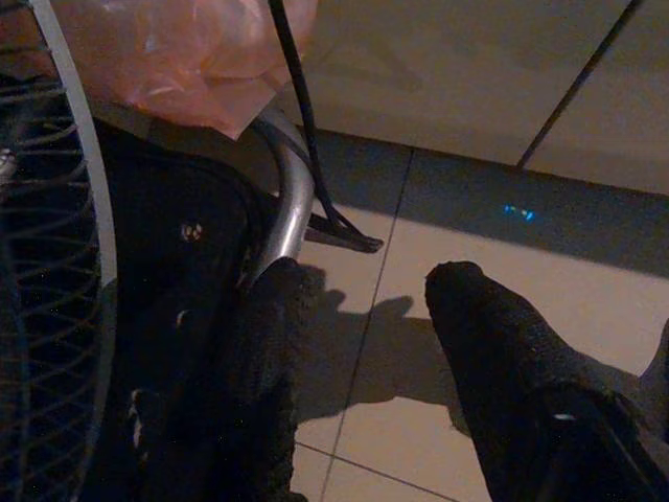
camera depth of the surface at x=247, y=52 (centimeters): 21.5
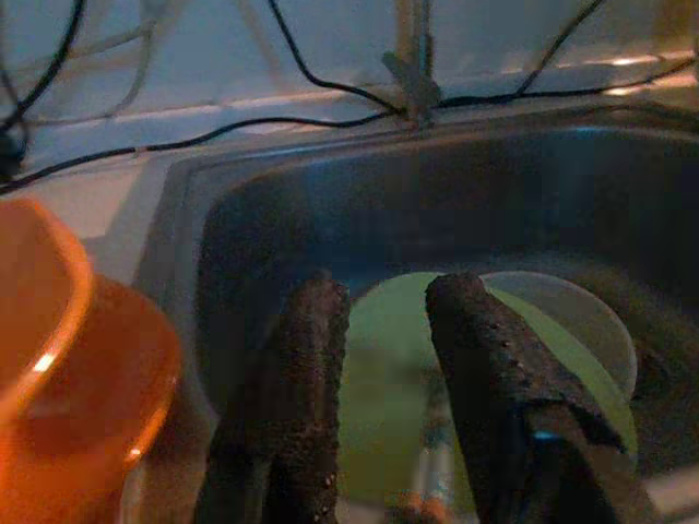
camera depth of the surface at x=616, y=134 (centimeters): 46.8
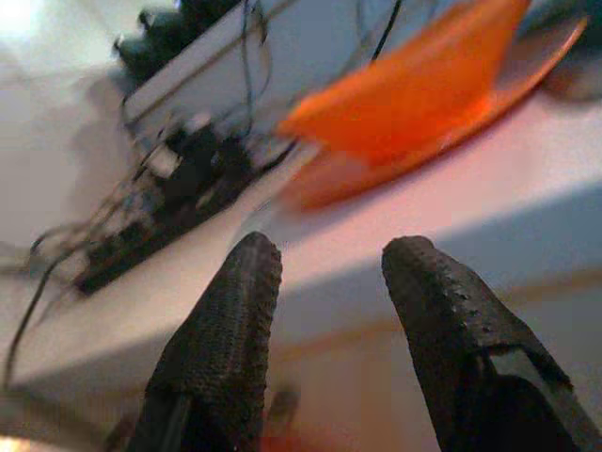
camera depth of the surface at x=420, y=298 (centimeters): 7.9
